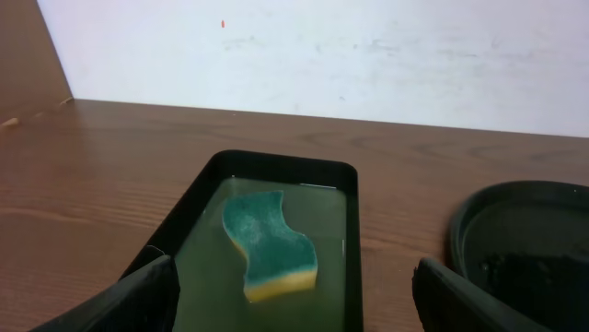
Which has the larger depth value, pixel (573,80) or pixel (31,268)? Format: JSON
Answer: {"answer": "pixel (573,80)"}
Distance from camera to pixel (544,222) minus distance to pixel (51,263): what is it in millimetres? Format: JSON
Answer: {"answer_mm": 80}
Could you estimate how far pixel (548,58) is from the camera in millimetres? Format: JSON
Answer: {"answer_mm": 509}
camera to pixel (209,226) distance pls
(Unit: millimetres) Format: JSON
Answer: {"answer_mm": 335}
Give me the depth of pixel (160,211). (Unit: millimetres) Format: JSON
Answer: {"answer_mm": 352}
